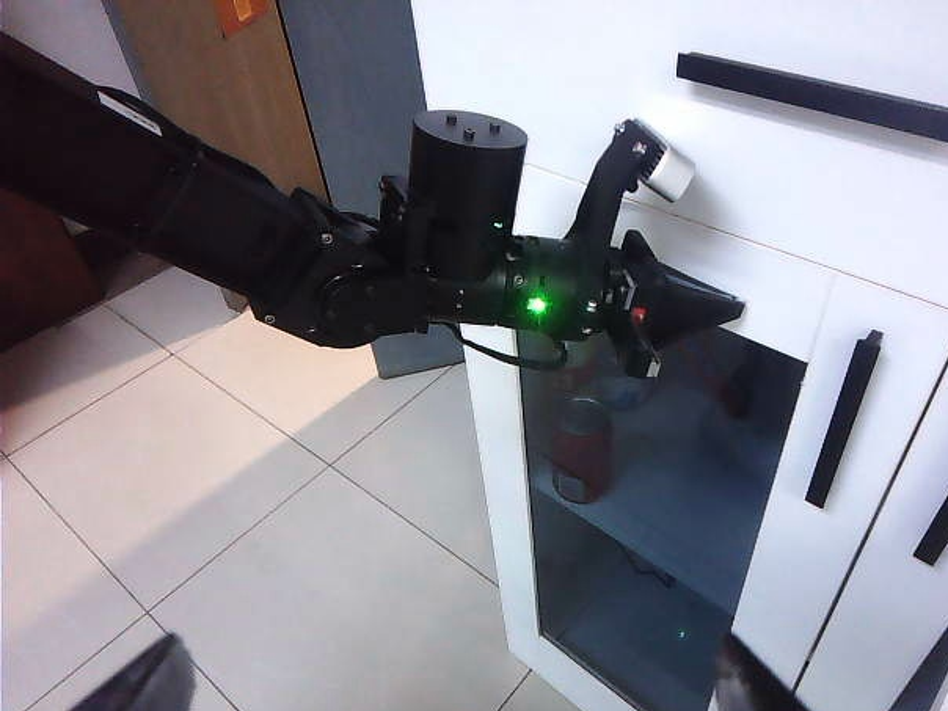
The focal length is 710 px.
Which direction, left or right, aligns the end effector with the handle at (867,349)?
Right
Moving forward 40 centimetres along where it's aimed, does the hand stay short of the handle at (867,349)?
No
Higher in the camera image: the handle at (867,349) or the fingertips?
The handle at (867,349)
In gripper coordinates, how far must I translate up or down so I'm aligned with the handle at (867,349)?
11.6 centimetres down
